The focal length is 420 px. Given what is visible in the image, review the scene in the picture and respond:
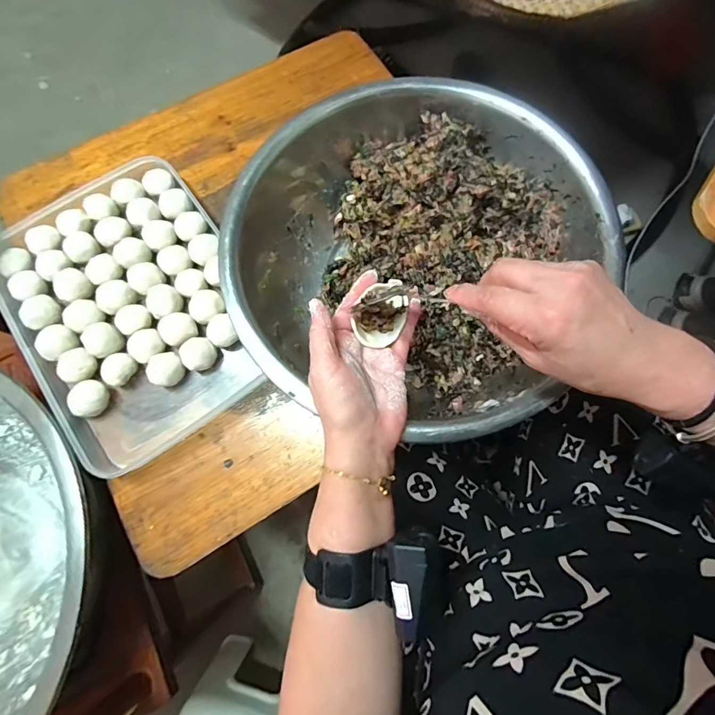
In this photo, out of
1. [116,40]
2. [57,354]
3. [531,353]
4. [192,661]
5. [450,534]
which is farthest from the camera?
[116,40]

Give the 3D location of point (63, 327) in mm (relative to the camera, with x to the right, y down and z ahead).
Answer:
(-340, -39, 527)

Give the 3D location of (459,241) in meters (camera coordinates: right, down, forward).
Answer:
(0.114, -0.129, 0.449)

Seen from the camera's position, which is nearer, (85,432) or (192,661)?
(85,432)

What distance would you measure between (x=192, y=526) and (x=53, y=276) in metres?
0.338

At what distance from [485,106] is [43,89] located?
1.430m

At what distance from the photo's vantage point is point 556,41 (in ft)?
3.530

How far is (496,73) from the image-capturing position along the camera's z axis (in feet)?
3.898

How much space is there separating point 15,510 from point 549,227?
2.486 feet

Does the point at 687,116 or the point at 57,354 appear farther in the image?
the point at 687,116

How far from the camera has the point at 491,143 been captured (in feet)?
1.565

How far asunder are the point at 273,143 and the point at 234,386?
27.7 cm

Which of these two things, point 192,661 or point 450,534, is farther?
point 192,661

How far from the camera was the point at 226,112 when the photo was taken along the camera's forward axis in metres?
0.609

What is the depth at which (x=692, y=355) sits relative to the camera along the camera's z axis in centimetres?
24.7

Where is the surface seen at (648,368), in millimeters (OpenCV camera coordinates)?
(177, 6, 243)

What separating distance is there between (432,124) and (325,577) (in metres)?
0.458

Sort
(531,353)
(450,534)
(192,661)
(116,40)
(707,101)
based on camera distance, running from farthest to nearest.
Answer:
1. (116,40)
2. (707,101)
3. (192,661)
4. (450,534)
5. (531,353)

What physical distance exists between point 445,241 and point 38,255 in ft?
1.605

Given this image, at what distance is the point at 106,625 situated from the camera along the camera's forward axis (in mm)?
550

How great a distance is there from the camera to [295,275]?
1.713 ft

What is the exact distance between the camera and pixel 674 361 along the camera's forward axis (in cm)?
24.4

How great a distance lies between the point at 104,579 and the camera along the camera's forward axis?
1.832 ft
